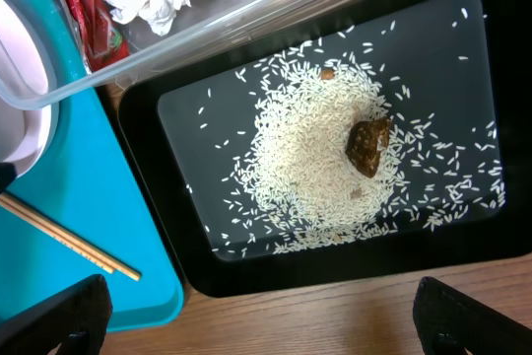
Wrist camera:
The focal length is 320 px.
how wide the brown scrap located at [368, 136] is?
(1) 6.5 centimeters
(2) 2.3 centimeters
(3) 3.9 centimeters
2
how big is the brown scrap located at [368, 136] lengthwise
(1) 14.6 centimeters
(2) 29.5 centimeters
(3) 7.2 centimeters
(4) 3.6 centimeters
4
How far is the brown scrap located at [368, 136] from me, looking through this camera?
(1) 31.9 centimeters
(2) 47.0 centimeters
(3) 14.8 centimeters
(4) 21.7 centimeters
4
